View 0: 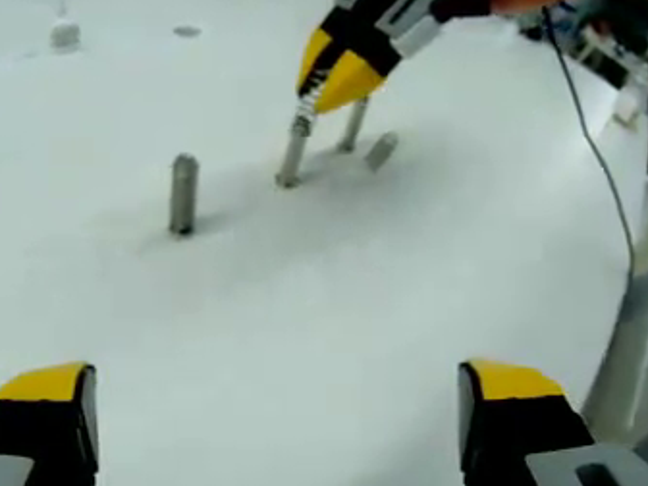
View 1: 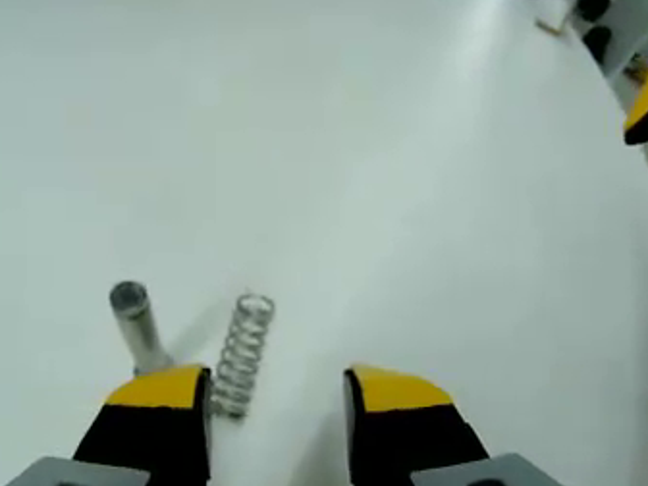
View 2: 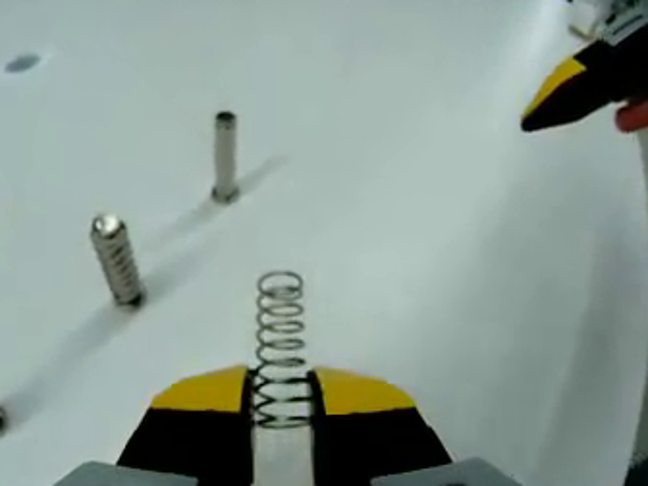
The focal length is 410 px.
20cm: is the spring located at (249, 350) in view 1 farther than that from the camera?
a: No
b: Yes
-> a: No
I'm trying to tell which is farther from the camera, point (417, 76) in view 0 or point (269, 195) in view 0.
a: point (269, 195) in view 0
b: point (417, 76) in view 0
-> b: point (417, 76) in view 0
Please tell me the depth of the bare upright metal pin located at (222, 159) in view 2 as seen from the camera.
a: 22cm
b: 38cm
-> a: 22cm
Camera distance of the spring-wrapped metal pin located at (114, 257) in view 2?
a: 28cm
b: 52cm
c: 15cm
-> c: 15cm
